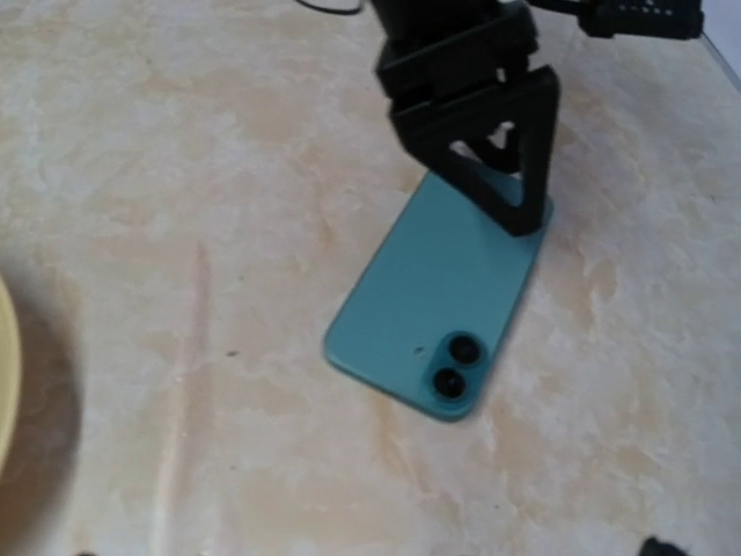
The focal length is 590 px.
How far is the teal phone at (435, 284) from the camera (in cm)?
27.9
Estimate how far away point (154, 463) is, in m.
0.223
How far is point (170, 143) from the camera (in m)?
0.321
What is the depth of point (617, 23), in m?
0.230
